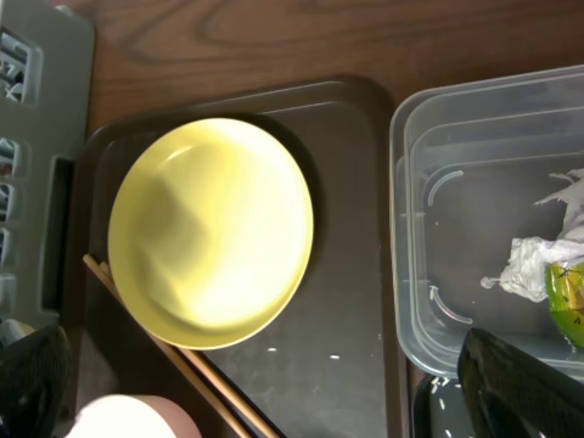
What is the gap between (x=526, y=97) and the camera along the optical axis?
0.640 feet

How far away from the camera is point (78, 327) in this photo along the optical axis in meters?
0.355

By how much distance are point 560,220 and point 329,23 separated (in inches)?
8.89

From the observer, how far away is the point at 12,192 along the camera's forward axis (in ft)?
1.060

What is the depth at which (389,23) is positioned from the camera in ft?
1.037

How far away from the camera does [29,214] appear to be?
1.099 feet

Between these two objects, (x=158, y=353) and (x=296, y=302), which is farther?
(x=158, y=353)

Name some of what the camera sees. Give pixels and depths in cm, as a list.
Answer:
- yellow plate (212, 229): 32.9 cm

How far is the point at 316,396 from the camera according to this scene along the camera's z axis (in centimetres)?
28.3

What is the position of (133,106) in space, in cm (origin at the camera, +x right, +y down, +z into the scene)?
(-16.0, -11.4, 38.5)

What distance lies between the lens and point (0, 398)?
6.8 cm

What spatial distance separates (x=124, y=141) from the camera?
37.6 cm

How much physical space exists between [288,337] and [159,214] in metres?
0.157

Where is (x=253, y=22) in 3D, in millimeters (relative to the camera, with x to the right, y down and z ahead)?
(-35, -179, 357)

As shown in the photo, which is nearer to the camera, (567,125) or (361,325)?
(567,125)

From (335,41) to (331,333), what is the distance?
0.763 feet

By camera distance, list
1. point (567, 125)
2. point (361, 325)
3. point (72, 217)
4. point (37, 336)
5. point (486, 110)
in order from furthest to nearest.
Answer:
point (72, 217), point (361, 325), point (567, 125), point (486, 110), point (37, 336)

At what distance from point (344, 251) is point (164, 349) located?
0.559 ft
